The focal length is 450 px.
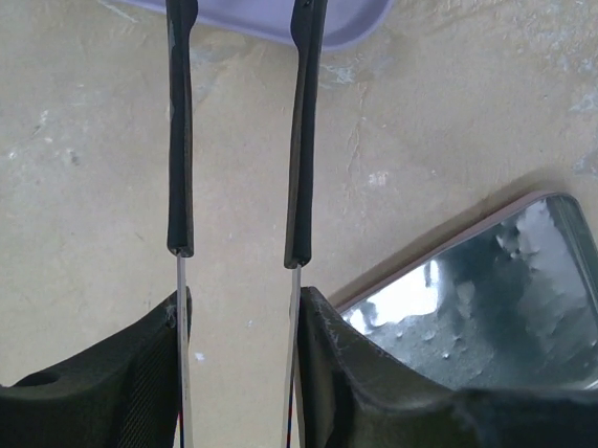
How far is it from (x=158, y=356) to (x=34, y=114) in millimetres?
175

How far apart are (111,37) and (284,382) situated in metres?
0.225

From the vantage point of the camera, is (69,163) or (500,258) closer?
(69,163)

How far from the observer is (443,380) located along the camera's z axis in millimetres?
312

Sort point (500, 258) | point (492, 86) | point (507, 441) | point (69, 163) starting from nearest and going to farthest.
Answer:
point (507, 441) → point (69, 163) → point (492, 86) → point (500, 258)

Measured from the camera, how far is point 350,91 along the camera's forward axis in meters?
0.237

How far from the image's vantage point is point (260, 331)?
27.7cm

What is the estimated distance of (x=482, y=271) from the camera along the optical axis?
0.285 meters

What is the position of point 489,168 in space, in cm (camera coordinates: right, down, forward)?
(11.1, -3.3, 26.8)

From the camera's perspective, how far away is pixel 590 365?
13.12 inches

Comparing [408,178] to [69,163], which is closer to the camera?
[69,163]

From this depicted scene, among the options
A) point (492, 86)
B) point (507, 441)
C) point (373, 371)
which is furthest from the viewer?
point (492, 86)

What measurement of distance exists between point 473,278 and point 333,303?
0.293ft

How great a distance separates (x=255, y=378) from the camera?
0.947 ft

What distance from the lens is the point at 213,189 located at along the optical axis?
0.793 feet

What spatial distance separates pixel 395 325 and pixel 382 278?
1.28 inches

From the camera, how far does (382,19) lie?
214 mm

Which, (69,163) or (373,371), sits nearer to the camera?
(373,371)

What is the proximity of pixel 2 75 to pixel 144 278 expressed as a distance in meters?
0.124

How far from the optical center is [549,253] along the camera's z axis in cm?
28.9

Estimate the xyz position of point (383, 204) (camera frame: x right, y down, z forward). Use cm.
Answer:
(4.9, -1.1, 26.3)

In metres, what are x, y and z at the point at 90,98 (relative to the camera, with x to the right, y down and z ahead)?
(-0.103, -0.061, 0.215)

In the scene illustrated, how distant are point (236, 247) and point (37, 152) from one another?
0.114m
